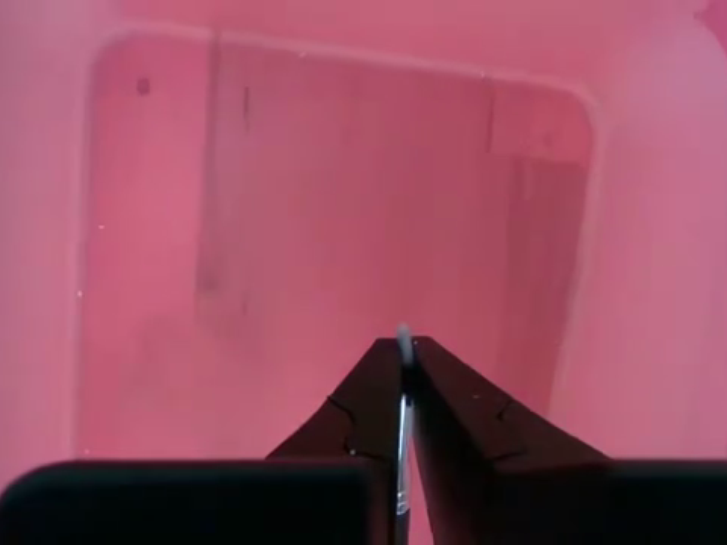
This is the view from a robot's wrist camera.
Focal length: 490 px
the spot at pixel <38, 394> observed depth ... 6.4 inches
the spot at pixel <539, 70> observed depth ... 6.3 inches
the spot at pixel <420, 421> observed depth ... 3.5 inches
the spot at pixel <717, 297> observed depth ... 6.8 inches
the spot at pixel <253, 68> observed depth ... 6.1 inches
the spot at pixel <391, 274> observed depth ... 6.5 inches
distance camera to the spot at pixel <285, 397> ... 6.7 inches
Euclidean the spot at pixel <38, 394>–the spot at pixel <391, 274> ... 4.9 inches
